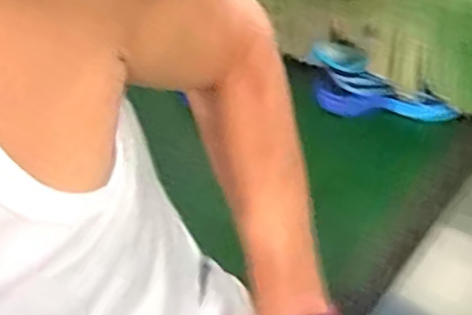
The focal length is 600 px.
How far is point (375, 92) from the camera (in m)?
1.010
